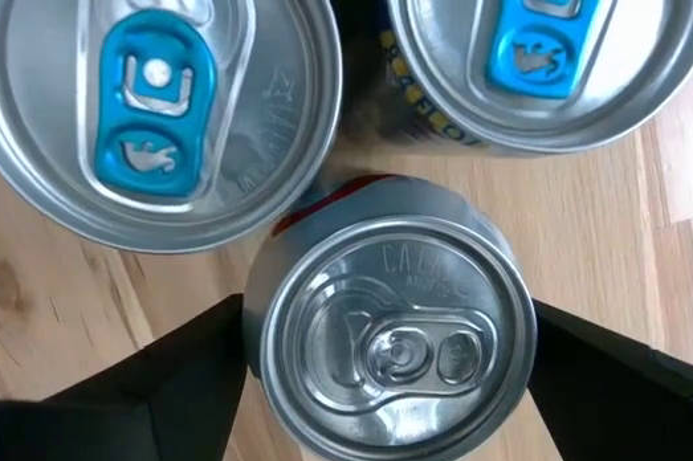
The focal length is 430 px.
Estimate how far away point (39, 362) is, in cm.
24.5
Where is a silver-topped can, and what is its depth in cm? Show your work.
Pixel: (535, 77)
Edges: (390, 77), (687, 77)
Span in pixels = 687 - 390 = 297 px
Physical span ≈ 4.9 cm
Depth = focal length * physical span / span in pixels = 430 * 4.9 / 297 = 7.1 cm
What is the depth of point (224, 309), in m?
0.09
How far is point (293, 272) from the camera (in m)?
0.08
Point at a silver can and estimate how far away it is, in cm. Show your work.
Pixel: (391, 329)
Edges: (244, 324), (535, 324)
Span in pixels = 535 - 244 = 291 px
Physical span ≈ 6.0 cm
Depth = focal length * physical span / span in pixels = 430 * 6.0 / 291 = 8.9 cm
